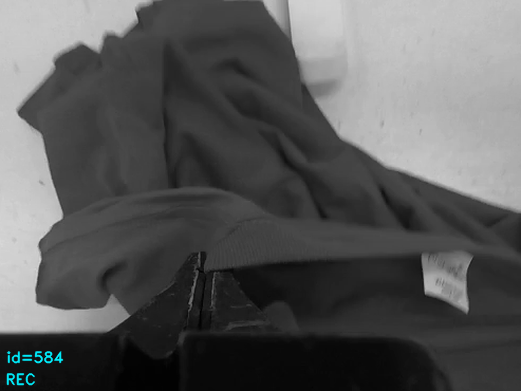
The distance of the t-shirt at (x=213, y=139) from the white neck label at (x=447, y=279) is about 123 millimetres.
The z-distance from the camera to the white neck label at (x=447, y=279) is 179 millimetres.
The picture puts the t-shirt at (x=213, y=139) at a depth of 207 millimetres.
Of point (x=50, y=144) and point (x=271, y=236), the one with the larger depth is point (x=50, y=144).
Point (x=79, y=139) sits 211 millimetres from the camera.
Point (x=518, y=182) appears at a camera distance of 242 millimetres.
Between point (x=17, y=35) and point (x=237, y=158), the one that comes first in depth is point (x=237, y=158).
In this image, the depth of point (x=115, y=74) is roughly 193 millimetres.
